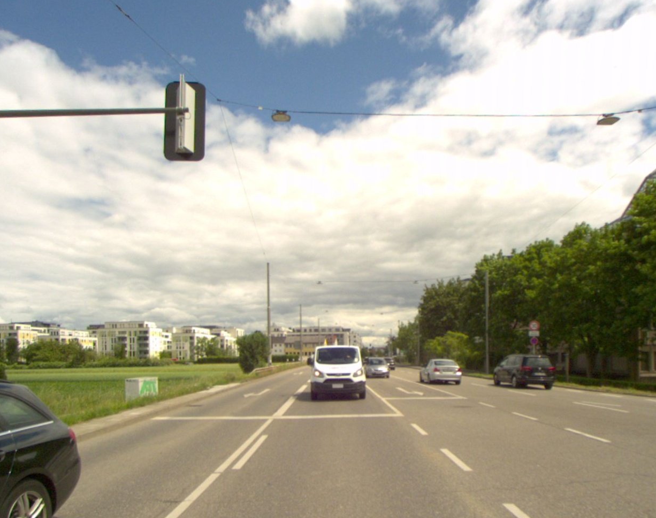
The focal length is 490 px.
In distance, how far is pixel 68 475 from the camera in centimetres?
412

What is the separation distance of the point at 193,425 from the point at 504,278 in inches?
1697

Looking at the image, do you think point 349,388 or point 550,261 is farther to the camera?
point 550,261

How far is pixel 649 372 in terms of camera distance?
40400 millimetres

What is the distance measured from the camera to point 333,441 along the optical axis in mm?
8913

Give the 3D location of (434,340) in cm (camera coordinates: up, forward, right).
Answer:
(-1281, 7508, 1688)

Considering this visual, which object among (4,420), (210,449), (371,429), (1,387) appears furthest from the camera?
(1,387)

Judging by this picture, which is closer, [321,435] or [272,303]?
[321,435]

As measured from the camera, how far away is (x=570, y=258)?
36738mm

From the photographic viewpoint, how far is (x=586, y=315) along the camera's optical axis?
32.5 metres

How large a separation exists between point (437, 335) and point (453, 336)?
13110mm

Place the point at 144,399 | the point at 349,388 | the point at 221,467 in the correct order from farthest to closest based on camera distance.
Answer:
the point at 349,388 > the point at 144,399 > the point at 221,467

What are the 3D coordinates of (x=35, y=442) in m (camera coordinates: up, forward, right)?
(-1.53, 3.89, -2.44)

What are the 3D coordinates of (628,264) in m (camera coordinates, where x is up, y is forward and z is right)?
(-0.51, 32.72, 20.11)

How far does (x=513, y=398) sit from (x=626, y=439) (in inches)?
367

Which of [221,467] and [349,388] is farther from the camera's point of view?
[349,388]

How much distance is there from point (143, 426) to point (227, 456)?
4683 mm

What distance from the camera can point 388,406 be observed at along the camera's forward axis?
15.1m

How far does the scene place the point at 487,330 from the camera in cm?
4423

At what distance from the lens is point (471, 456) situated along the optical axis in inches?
290

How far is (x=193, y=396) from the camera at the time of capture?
18.3 meters

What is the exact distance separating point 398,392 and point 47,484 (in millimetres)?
18760

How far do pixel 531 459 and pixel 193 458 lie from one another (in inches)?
217
